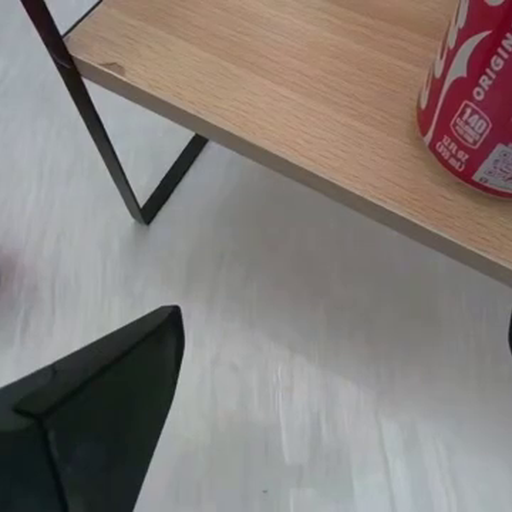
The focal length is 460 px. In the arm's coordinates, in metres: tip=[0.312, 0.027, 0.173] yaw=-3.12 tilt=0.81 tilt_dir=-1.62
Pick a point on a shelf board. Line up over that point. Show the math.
Shelf board: pixel (286, 77)
Going straight down, the gripper lands at: (302, 418)
Error right in the image: about -0.017 m
Error up in the image: about 0.109 m
Image right, in the arm's axes = (cos(yaw), sin(yaw)) = (cos(-3.12), sin(-3.12)) = (-1.000, -0.022)
Image up, in the arm's axes = (-sin(yaw), cos(yaw)) = (0.022, -1.000)
Move = error right * image right + error up * image up = -0.017 * (-1.000, -0.022) + 0.109 * (0.022, -1.000) = (0.019, -0.109) m
Goal = tip + move = (0.312, 0.027) + (0.019, -0.109) = (0.331, -0.082) m
Distance to move = sqrt(0.019^2 + (-0.109)^2) = 0.111 m
Already lined up (within 0.02 m)? 0.111 >= 0.02, so no
